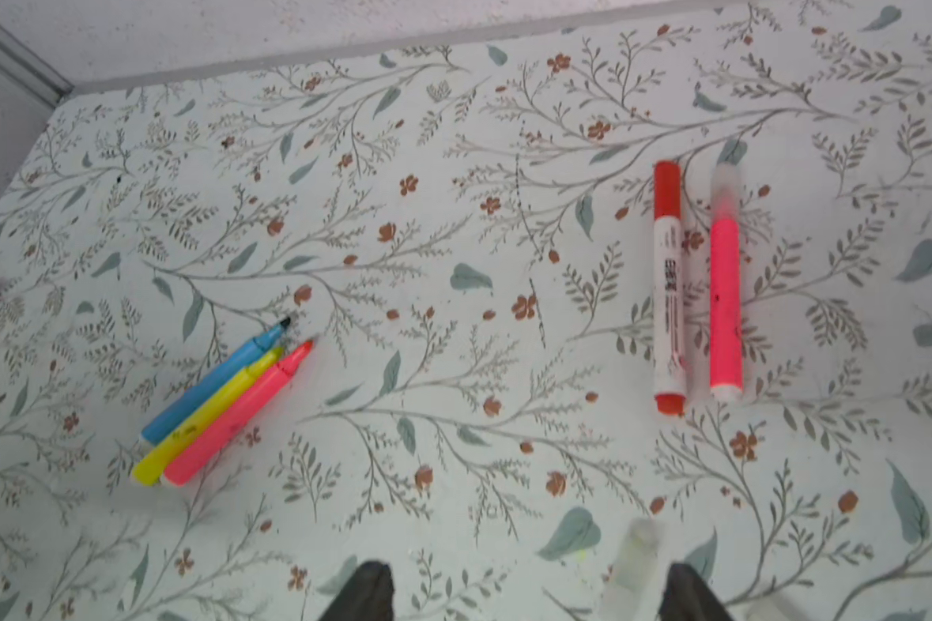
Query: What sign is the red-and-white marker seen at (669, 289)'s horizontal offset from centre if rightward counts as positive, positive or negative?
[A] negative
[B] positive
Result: B
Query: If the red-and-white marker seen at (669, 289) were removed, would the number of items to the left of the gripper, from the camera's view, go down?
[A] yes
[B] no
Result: B
